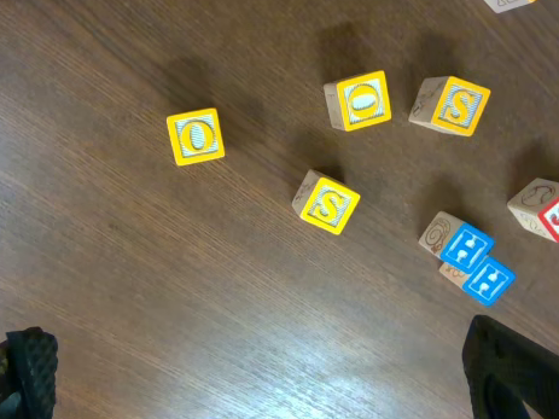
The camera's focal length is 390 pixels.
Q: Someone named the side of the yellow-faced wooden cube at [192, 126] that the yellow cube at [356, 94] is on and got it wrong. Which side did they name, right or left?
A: Left.
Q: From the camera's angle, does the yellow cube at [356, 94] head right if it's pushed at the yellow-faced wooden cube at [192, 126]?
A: No.
